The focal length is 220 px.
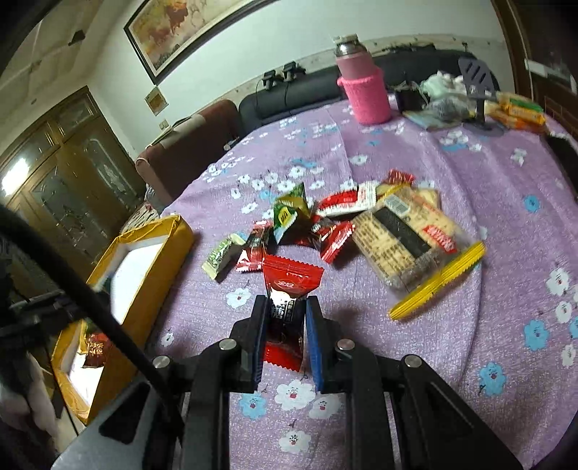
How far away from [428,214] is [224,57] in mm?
1959

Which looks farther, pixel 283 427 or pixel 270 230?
pixel 270 230

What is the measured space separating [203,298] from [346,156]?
9.93 inches

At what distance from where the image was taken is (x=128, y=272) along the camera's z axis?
1.056 feet

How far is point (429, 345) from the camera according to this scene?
0.105 metres

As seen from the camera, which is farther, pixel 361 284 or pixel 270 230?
pixel 270 230

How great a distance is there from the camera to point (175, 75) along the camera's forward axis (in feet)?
4.788

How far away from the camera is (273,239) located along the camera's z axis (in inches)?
9.07

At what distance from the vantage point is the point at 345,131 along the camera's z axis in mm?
372

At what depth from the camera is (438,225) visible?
0.416 ft

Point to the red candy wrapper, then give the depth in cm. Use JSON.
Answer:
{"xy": [289, 286], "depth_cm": 11.9}

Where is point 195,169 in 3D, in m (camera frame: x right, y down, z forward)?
(-0.615, -0.510, 1.355)

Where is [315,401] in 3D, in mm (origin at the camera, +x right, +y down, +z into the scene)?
(17, 96, 111)

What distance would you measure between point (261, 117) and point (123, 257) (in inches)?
54.50

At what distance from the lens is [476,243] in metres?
0.108

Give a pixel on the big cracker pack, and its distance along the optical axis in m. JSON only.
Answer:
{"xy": [408, 235], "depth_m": 0.136}

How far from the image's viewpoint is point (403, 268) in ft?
0.406

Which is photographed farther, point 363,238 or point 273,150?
point 273,150

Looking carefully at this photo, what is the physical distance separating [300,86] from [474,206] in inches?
55.11
